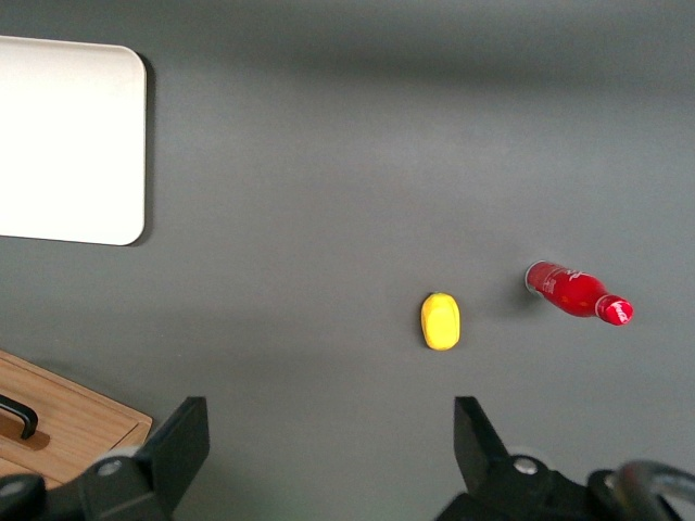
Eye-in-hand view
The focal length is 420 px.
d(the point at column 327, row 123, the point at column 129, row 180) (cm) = 28.6
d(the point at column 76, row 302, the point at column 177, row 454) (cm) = 60.3
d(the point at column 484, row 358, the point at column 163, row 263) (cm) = 48.2
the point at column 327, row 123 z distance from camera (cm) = 56.4
